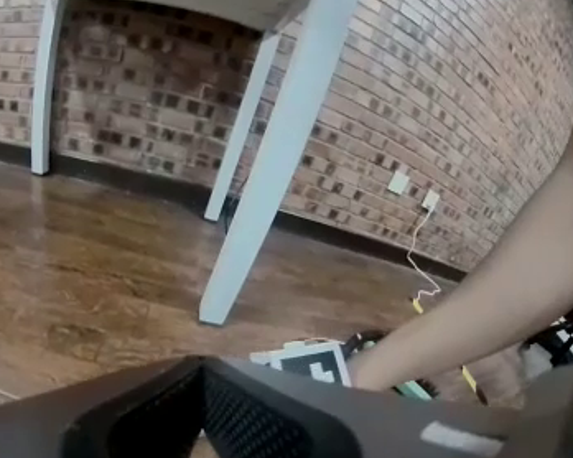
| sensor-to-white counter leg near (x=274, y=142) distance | 35.2 centimetres. |
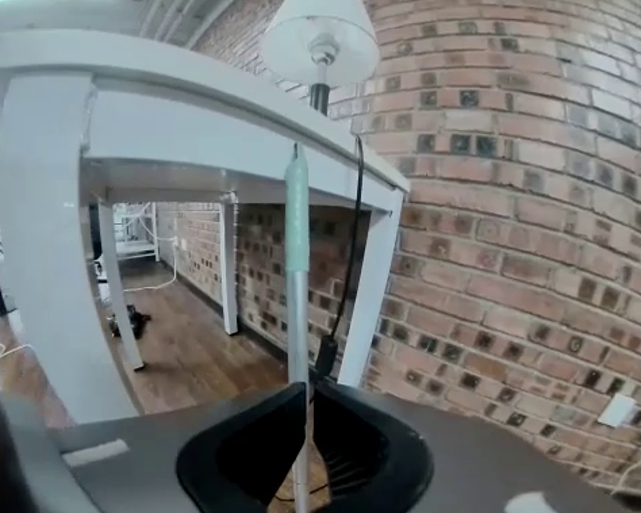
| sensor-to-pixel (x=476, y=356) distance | 39.7 centimetres. |
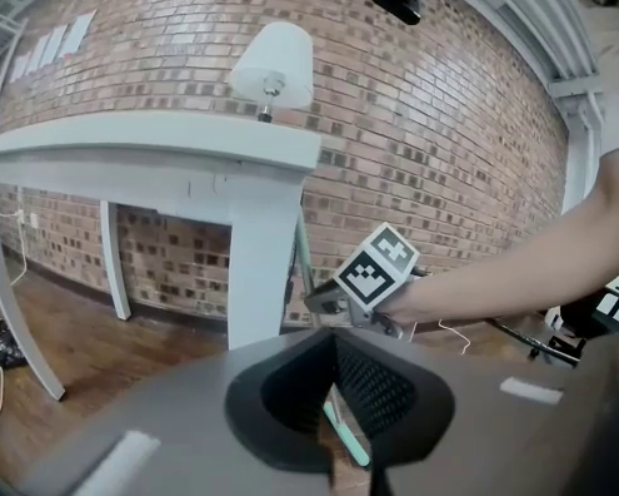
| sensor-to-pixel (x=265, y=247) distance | 15.6 centimetres. |
